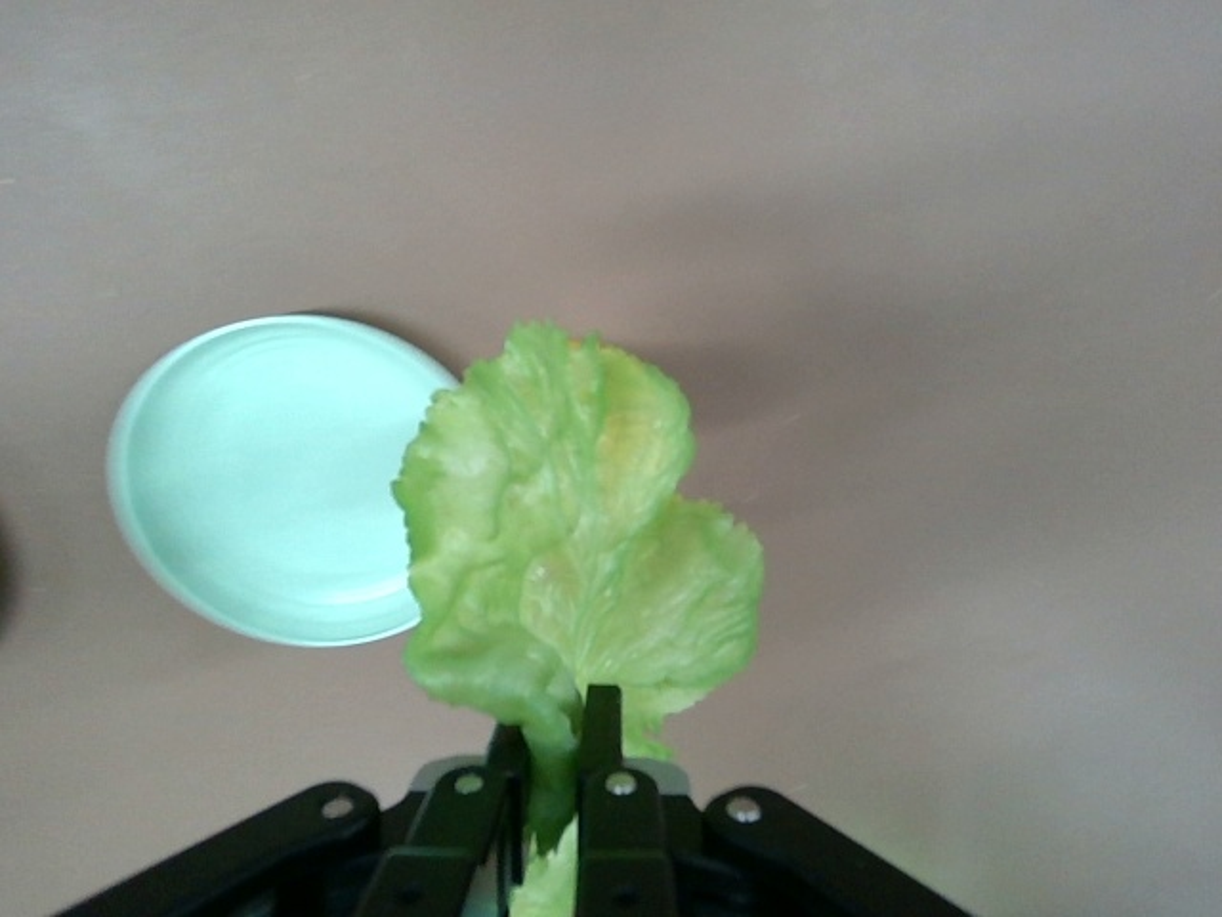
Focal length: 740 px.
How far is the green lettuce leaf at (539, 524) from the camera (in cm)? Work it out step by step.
Actual size ≈ 8.9 cm
Opposite edges: (443, 392), (675, 710)
Apparent size = sqrt((675 - 443)^2 + (710 - 392)^2) = 394 px
Distance from the camera = focal length * actual size / apparent size = 740 * 8.9 / 394 = 16.7 cm
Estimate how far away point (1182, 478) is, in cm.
51.5
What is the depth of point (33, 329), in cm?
37.2
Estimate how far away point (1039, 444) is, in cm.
48.6
